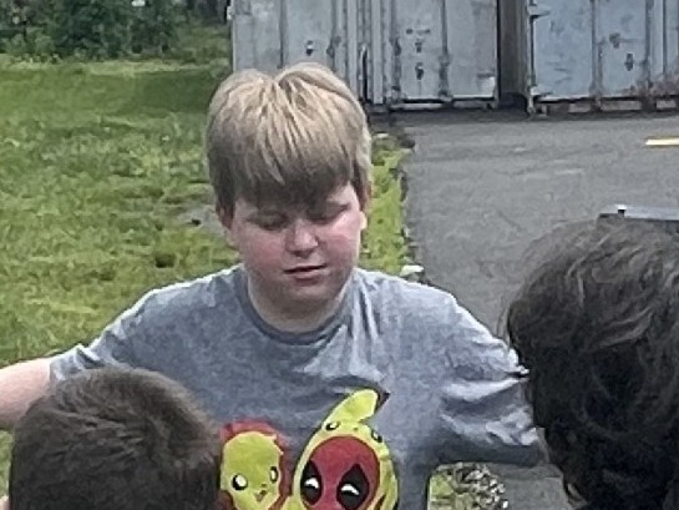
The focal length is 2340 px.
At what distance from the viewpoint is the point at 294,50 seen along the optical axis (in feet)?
65.3

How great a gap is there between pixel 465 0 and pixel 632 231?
18090mm

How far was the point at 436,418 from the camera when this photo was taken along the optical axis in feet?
9.69

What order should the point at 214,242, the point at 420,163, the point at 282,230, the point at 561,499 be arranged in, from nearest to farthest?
the point at 282,230
the point at 561,499
the point at 214,242
the point at 420,163

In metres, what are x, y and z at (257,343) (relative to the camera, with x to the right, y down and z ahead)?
(-0.10, 0.11, 2.98)

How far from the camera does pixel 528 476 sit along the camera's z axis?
7.05m

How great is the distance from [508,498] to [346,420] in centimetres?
395

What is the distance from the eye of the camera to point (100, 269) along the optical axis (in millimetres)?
11323

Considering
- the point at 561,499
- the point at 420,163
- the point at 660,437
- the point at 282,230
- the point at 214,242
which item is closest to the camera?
the point at 660,437

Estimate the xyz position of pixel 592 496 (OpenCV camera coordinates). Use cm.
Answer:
(24, 23, 221)

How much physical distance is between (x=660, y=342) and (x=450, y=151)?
1522 centimetres

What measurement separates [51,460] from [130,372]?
0.20 metres

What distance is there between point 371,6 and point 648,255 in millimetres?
17876

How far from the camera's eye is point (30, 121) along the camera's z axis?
20148 millimetres

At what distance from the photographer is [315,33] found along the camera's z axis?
19864mm

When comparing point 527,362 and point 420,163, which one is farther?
point 420,163

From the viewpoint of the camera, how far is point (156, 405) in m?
2.24

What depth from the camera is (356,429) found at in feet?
9.55

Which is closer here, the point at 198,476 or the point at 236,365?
the point at 198,476

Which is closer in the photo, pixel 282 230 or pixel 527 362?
pixel 527 362

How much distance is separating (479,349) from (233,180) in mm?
398

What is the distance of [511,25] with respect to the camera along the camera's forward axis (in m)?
20.5

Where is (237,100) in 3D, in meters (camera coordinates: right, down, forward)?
(-0.13, -0.19, 2.95)
